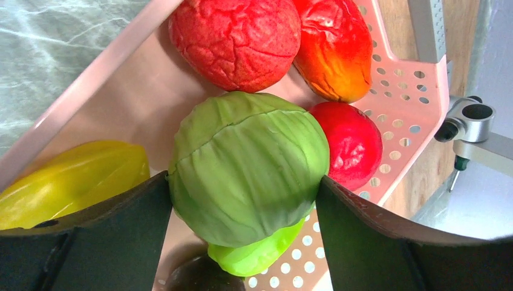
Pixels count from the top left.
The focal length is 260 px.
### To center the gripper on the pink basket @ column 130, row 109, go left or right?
left

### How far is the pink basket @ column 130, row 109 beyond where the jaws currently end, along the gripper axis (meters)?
around 0.035 m

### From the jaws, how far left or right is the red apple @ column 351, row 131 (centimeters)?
7.4 cm right

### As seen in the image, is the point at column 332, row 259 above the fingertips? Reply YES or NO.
NO

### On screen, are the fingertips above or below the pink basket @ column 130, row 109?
below

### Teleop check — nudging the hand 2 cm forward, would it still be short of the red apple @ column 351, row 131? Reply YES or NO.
YES

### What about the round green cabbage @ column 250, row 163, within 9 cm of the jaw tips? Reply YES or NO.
YES

